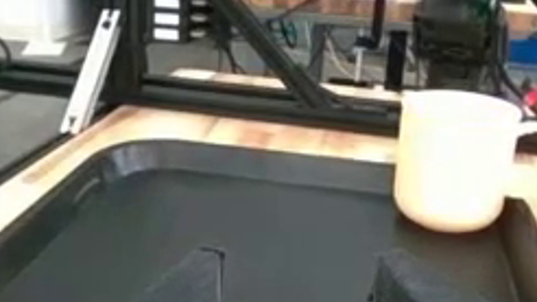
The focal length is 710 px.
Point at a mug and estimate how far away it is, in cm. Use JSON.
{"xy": [463, 128], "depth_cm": 50.0}
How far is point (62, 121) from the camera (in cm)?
75.2
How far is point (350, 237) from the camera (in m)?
0.532
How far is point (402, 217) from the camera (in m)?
0.561
